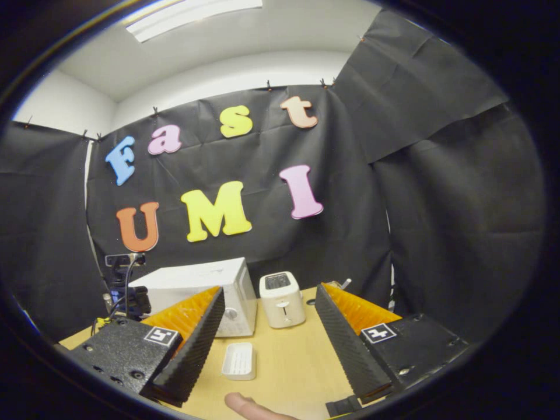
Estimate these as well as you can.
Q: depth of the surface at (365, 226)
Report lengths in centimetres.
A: around 101.2 centimetres
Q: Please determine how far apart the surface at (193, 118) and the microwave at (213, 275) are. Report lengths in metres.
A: around 1.073 metres
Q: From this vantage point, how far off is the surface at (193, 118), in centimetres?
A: around 98.6 centimetres
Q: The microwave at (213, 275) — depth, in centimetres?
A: around 54.9 centimetres
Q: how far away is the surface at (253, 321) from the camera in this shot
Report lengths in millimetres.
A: around 547 millimetres
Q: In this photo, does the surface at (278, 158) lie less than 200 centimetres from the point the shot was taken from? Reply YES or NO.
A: YES
